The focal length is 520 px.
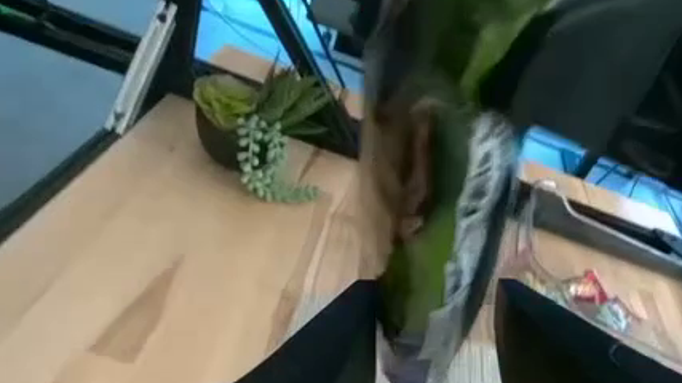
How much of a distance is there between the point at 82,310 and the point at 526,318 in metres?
0.38

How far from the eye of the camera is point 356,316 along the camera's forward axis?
8.4 cm

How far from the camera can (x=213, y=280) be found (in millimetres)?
445

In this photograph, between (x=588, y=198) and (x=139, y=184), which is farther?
(x=588, y=198)

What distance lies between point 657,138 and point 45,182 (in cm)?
49.5

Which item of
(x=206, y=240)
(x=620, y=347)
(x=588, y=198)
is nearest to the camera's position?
(x=620, y=347)

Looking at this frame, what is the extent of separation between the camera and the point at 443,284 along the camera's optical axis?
0.09 meters

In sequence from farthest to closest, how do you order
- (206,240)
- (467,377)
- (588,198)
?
(588,198), (206,240), (467,377)

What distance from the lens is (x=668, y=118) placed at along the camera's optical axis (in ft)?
0.33

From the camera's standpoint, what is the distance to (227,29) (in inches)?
24.86

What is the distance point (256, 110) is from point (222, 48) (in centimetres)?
14.9

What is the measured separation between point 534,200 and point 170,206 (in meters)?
0.45

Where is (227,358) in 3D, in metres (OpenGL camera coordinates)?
(-0.084, -0.125, -0.391)

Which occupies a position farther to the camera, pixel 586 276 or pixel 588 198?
pixel 588 198

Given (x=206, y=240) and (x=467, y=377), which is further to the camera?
(x=206, y=240)

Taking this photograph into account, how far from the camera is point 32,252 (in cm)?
41.4

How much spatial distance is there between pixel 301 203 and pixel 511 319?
1.569 ft

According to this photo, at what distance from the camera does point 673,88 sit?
0.10 m

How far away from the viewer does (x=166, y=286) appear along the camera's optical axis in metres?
0.43

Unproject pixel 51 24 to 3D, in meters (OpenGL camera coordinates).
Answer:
(-0.350, 0.202, -0.662)

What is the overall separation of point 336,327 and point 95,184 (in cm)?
47.0

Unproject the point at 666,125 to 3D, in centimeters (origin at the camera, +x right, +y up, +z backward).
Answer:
(6.6, 1.3, -9.9)

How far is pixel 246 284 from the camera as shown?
1.479 ft
